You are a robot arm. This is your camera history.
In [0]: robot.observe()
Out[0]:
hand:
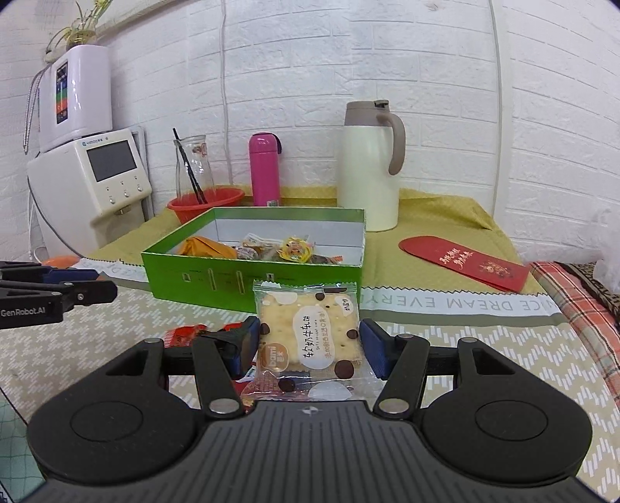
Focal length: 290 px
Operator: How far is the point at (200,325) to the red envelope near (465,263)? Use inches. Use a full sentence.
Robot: From the point at (200,325) to the red envelope near (465,263) it is 15.5 inches.
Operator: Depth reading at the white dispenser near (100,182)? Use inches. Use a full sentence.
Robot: The distance between the camera and the white dispenser near (100,182) comes out to 23.2 inches.
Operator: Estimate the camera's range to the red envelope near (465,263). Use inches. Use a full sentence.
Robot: The estimated depth of the red envelope near (465,263) from the camera is 16.4 inches.
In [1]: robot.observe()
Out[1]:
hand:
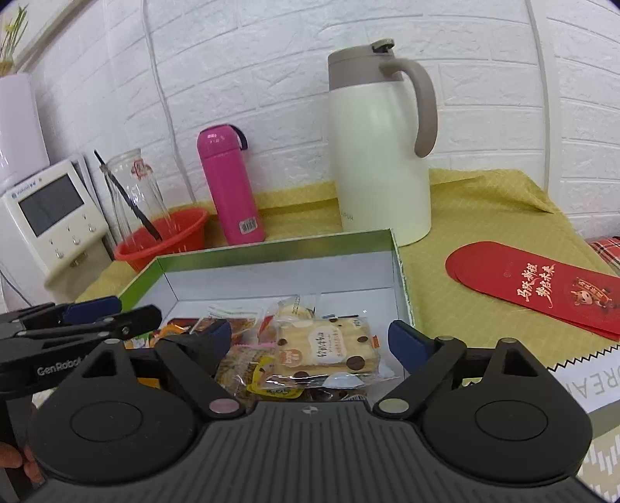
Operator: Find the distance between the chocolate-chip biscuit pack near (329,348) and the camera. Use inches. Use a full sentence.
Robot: The distance between the camera and the chocolate-chip biscuit pack near (329,348) comes out to 7.2 inches.
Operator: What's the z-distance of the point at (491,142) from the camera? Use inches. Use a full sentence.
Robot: The estimated depth of the point at (491,142) from the camera is 15.0 inches.
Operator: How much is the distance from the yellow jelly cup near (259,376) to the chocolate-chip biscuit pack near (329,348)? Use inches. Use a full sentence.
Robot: The direct distance between the yellow jelly cup near (259,376) and the chocolate-chip biscuit pack near (329,348) works out to 1.9 inches.
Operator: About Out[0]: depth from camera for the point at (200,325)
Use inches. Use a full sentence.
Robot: The point at (200,325) lies at roughly 11.9 inches from the camera.
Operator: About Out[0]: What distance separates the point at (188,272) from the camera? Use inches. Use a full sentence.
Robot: The image puts the point at (188,272) at a depth of 12.7 inches.
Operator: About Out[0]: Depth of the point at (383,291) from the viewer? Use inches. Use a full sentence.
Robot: The image puts the point at (383,291) at a depth of 14.2 inches.
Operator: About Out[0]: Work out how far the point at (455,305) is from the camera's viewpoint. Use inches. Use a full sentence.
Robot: In camera coordinates, the point at (455,305) has a depth of 12.6 inches.
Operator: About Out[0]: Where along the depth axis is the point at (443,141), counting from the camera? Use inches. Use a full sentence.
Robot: From where the picture was taken, the point at (443,141) is about 22.6 inches away.
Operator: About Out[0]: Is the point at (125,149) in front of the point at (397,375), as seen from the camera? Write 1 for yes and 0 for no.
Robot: 0
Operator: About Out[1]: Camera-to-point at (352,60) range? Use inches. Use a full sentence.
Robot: From the lens, the point at (352,60) is about 11.1 inches away.
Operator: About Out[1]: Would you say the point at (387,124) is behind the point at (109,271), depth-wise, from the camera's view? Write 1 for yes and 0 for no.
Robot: 0
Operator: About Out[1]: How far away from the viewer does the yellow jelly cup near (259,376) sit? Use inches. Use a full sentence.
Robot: Looking through the camera, the yellow jelly cup near (259,376) is about 6.5 inches away.
